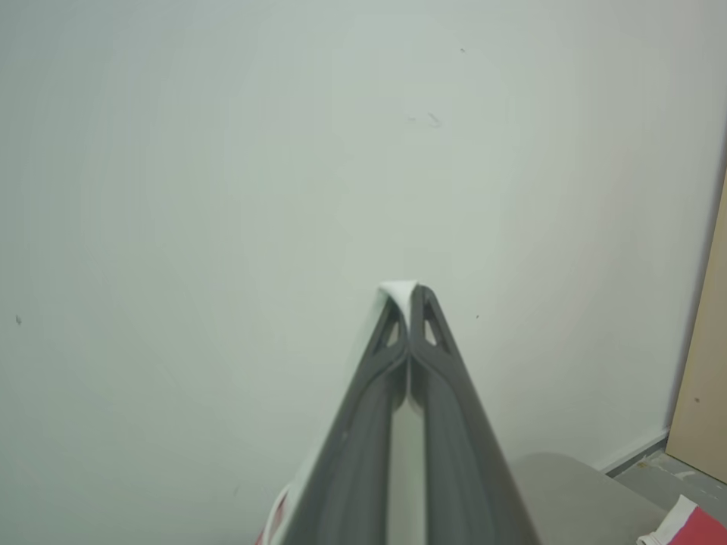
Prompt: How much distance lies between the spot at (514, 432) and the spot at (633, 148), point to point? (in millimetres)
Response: 624 millimeters

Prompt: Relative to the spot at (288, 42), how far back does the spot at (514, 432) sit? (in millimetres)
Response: 261 millimeters

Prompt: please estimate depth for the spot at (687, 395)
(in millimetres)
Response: 952 millimeters

